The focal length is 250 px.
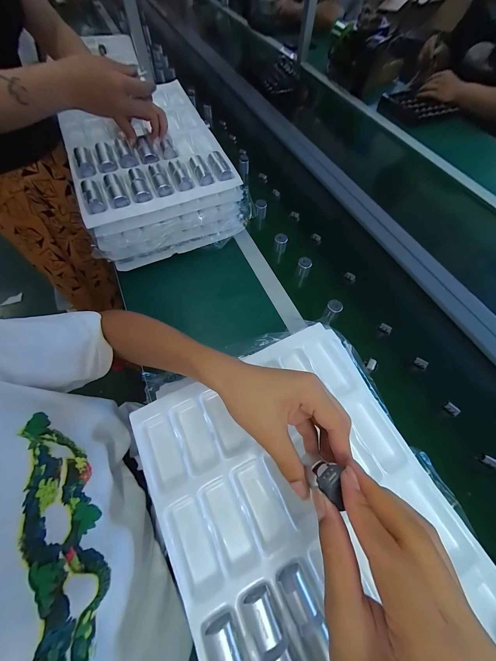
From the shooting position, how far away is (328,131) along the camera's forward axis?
1.25m

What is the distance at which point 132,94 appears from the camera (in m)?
0.41

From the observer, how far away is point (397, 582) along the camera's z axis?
0.13 metres

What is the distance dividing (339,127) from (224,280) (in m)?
1.18

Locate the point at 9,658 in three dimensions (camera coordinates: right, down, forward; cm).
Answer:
(-14.6, 20.2, 15.2)

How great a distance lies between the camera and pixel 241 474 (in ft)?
1.07

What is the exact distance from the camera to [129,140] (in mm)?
566

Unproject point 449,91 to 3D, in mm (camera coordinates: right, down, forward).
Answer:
(715, -848, 881)

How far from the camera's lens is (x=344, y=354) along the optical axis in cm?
38.2

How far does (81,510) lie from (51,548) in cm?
4.2

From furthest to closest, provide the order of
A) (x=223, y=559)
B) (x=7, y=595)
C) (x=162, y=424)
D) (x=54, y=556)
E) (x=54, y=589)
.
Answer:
(x=162, y=424), (x=223, y=559), (x=54, y=556), (x=54, y=589), (x=7, y=595)

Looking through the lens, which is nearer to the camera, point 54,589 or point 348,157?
point 54,589

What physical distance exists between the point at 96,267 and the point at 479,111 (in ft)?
4.56

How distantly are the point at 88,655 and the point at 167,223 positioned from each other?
600 millimetres

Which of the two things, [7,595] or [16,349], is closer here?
[7,595]

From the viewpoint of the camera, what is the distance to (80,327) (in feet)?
1.07

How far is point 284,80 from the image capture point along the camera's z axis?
1.12 m

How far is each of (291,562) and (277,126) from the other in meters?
1.44

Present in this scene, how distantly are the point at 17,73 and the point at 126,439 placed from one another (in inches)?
21.29

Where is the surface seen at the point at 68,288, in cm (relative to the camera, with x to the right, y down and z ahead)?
(-50.6, -11.8, 69.7)

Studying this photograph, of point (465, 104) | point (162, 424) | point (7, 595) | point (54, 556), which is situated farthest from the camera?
point (465, 104)

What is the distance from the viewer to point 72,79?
0.37 meters

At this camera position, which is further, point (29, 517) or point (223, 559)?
point (223, 559)
